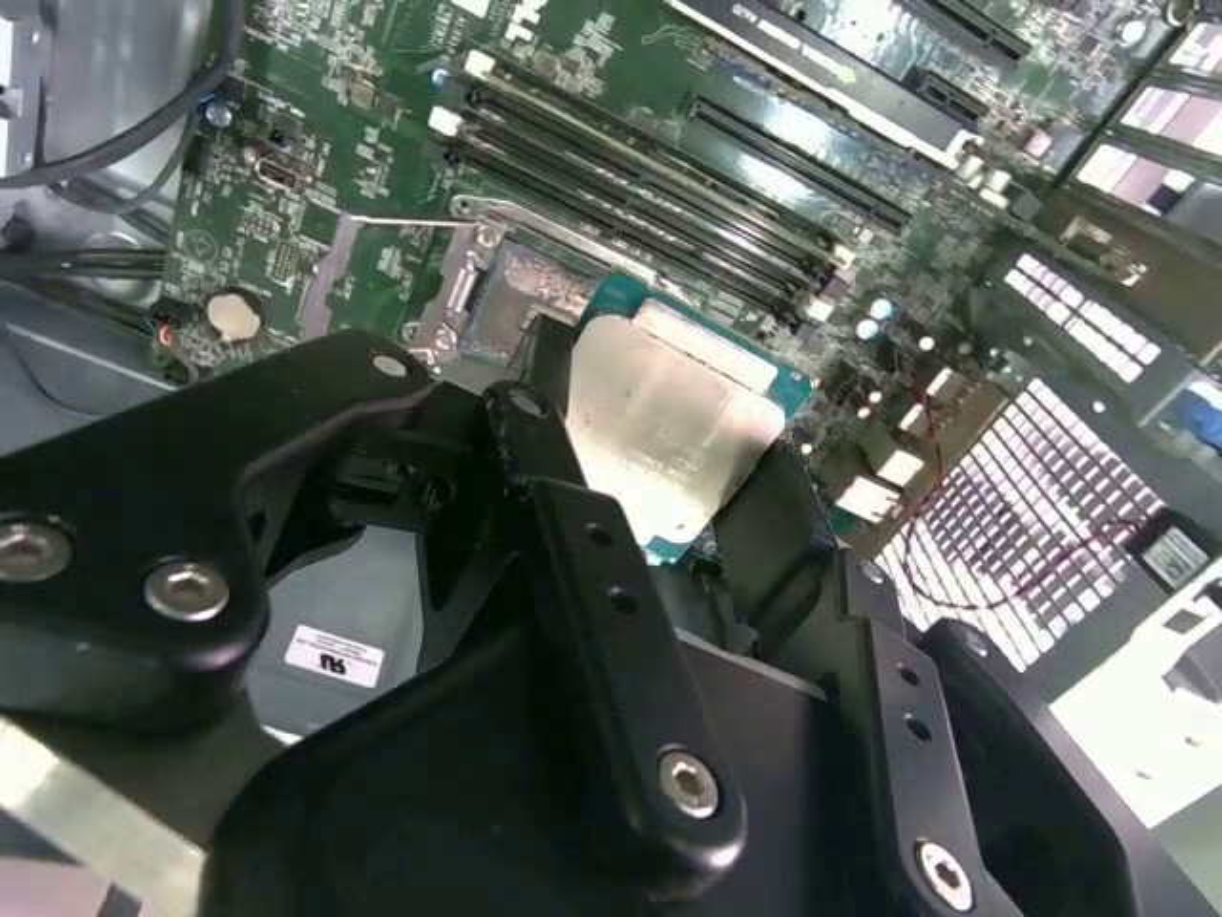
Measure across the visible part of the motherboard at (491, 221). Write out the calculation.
Real span ≈ 29.4 cm
Endpoints: (176, 221), (1030, 221)
Span in pixels = 1030 - 176 = 854 px
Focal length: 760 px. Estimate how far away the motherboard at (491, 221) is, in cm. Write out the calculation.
Distance = focal length * real span / span in pixels = 760 * 29.4 / 854 = 26.2 cm
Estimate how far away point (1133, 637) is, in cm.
18.9
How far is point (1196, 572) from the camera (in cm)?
18.0
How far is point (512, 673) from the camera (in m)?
0.076
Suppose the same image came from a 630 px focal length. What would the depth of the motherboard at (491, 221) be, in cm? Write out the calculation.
Distance = focal length * real span / span in pixels = 630 * 29.4 / 854 = 21.7 cm
